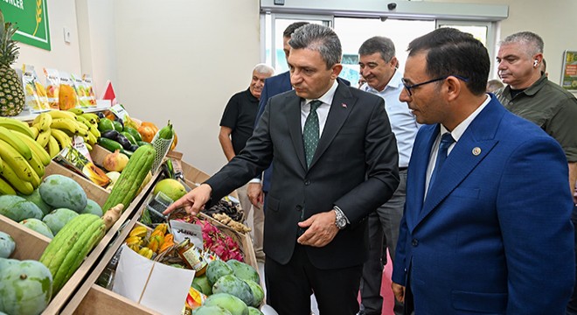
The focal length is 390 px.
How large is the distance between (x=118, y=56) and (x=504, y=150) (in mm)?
4511

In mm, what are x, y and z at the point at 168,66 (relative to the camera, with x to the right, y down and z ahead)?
(-1458, -1108, 4719)

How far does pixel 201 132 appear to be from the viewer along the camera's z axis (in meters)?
4.92

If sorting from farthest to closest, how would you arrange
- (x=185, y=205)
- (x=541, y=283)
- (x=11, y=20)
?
(x=11, y=20), (x=185, y=205), (x=541, y=283)

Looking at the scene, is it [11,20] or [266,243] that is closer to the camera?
[266,243]

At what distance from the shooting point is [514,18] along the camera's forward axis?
547 cm

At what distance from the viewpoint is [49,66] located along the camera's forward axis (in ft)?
9.34

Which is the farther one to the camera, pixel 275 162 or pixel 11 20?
pixel 11 20

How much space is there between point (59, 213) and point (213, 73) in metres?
3.90

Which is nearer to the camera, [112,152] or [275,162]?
[275,162]

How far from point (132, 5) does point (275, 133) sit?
3.65 metres

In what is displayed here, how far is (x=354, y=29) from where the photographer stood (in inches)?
211

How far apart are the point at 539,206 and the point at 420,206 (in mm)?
366

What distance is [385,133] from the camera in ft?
5.64

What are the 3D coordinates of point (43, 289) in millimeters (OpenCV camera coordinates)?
(-471, 253, 747)

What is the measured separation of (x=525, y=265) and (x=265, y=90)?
6.52 feet

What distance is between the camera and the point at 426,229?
1.27m

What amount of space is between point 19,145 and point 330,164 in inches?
44.3

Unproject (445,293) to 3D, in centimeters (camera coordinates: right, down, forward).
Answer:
(50, 44, 125)

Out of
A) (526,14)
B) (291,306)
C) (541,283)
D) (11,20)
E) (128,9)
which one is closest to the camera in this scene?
(541,283)

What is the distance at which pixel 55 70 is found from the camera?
2.59 metres

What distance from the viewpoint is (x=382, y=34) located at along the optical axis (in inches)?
212

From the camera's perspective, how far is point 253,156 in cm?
190
